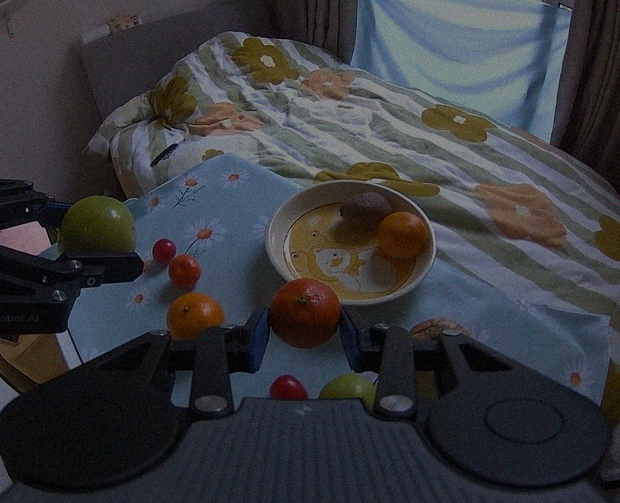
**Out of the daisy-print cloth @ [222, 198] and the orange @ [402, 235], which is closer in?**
The orange

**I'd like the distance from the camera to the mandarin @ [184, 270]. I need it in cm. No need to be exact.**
33 cm

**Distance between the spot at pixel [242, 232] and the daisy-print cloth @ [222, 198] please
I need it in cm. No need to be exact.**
8 cm

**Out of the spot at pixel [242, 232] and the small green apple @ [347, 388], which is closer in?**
The small green apple @ [347, 388]

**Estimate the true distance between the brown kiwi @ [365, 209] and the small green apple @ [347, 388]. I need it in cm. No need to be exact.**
22 cm

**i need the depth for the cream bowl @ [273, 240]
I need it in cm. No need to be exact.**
36 cm

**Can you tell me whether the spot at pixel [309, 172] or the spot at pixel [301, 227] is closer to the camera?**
The spot at pixel [301, 227]

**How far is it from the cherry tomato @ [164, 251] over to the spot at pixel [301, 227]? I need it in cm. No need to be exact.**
18 cm

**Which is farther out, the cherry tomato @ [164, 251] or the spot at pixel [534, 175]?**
The spot at pixel [534, 175]

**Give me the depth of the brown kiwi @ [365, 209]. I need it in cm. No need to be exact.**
38 cm

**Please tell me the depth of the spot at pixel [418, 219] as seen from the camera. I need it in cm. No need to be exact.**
34 cm

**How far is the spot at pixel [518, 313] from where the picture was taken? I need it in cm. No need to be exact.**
31 cm

